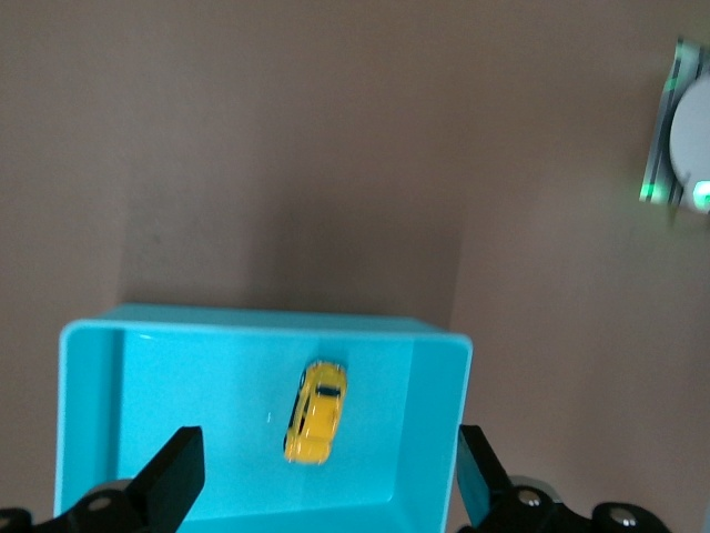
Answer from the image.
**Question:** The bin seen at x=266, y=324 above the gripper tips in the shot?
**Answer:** yes

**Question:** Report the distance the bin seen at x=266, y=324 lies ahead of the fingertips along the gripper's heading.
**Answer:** ~18.0 centimetres

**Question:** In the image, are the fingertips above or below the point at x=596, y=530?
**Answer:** above

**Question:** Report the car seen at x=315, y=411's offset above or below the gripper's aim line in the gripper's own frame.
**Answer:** 9.2 centimetres down

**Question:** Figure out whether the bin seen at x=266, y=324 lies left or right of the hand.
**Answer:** left

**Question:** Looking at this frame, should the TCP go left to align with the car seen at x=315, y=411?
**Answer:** yes

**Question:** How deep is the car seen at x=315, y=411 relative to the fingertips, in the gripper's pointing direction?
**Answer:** ~23.6 centimetres

